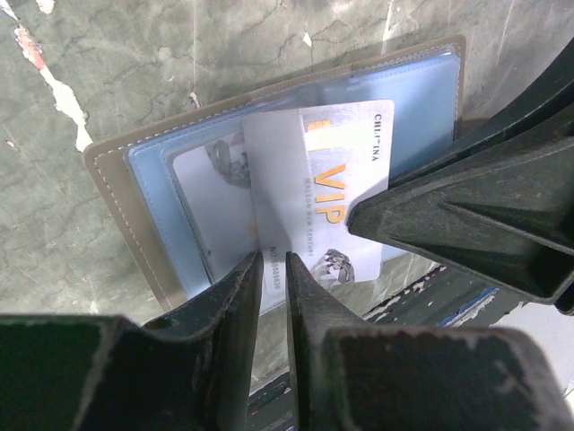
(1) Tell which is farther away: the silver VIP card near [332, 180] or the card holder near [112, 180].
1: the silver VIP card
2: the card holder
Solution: 1
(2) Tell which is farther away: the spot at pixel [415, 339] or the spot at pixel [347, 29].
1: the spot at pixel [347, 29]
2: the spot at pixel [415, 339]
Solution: 1
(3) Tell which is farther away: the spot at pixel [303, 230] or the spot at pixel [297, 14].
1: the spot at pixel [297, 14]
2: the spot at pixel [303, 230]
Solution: 2
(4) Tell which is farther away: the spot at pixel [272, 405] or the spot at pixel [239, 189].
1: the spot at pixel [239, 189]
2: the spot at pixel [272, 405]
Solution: 2
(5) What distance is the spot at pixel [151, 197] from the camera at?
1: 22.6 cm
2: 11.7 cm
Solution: 2
